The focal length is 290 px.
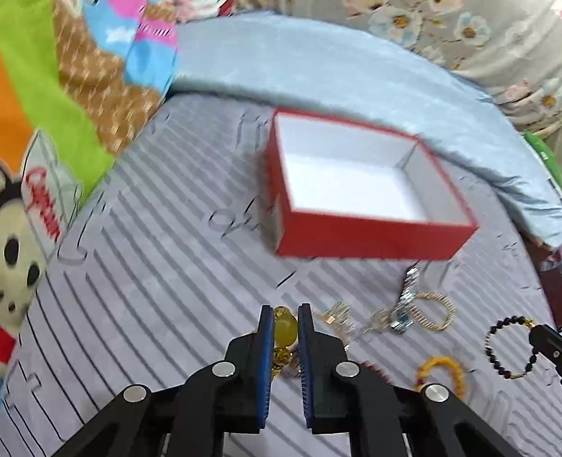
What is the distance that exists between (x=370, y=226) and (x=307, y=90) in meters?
0.34

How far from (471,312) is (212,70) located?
0.56m

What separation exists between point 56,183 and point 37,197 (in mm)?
28

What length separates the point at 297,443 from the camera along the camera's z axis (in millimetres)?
175

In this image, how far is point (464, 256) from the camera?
342 mm

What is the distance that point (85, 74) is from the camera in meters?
0.30

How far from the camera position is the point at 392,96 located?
593 millimetres

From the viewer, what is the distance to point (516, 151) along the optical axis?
70.6 cm

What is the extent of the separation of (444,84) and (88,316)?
1260 mm

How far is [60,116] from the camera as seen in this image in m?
0.23

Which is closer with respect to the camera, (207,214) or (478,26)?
(207,214)

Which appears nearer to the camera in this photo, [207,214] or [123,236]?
[123,236]

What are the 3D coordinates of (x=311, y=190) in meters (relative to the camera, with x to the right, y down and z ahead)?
(0.038, -0.047, 0.357)

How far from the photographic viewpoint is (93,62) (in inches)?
12.64

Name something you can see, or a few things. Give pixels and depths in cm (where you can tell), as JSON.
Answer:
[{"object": "pale grey sheet", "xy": [171, 261], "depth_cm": 25.4}, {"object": "floral curtain", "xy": [450, 5]}, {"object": "bright cartoon-monkey blanket", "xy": [1, 142]}, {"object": "red box", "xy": [373, 240], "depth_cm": 28.1}, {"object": "yellow bracelet", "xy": [285, 332]}]

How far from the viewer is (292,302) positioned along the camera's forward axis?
0.26 m

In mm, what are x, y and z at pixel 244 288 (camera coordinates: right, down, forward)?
(-33, 53, 254)

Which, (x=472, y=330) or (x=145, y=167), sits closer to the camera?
(x=472, y=330)
